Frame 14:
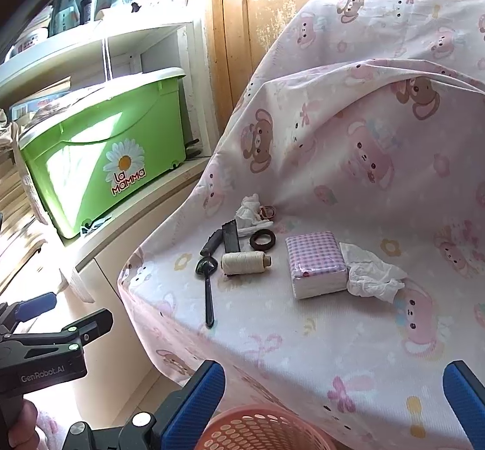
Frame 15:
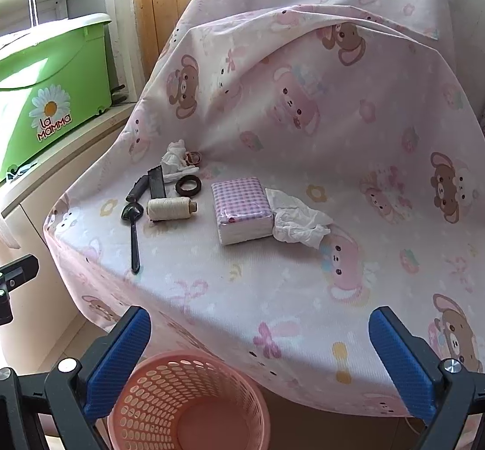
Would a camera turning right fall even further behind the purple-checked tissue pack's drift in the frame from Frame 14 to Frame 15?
Yes.
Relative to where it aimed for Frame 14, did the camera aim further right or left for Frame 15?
Right.
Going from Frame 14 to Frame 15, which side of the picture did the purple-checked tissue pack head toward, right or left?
Left.
